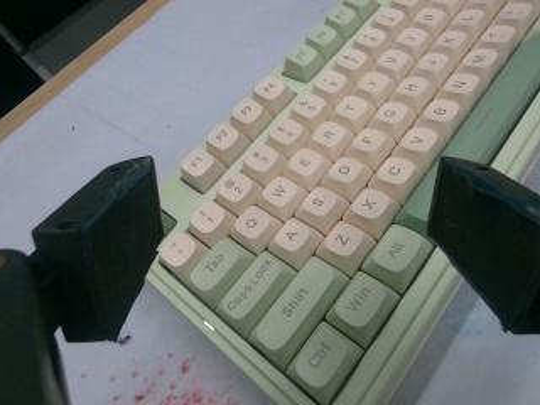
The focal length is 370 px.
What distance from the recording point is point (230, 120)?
7.71 inches

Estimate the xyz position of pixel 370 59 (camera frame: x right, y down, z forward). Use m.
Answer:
(0.053, -0.076, 0.194)

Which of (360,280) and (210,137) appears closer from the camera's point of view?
(360,280)

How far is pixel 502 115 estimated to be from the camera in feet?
0.496

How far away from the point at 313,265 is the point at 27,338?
4.00 inches

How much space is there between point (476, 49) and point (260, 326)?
165 millimetres

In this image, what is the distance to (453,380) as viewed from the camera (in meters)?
0.130

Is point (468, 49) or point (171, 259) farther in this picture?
point (468, 49)

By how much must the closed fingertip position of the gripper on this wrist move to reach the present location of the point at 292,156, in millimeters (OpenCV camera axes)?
(4, -18, 69)

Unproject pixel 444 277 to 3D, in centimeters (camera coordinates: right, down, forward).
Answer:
(6.3, 2.7, 13.2)

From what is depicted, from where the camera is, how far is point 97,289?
7.2cm

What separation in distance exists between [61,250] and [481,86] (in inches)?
7.04

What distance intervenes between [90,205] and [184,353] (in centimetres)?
11.5

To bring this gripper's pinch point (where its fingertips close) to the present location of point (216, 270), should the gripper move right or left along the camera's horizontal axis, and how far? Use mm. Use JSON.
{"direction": "left", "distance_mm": 29}

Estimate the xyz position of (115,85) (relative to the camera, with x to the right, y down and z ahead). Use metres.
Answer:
(-0.142, -0.108, 0.339)

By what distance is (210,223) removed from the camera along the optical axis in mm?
163

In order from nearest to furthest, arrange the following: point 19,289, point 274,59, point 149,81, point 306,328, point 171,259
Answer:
point 19,289 → point 306,328 → point 171,259 → point 274,59 → point 149,81

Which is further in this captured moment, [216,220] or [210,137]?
[210,137]

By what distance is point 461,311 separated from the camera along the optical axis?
141 mm

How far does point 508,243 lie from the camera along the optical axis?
75mm

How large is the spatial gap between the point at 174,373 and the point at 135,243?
10.2 cm

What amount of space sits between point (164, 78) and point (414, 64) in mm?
214

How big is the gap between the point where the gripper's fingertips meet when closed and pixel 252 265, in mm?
53

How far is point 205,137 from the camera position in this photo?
25.5 cm

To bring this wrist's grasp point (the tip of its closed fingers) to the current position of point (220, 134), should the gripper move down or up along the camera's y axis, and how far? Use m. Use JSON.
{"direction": "up", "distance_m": 0.030}

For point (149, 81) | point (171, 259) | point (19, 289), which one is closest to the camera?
point (19, 289)

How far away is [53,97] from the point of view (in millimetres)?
399
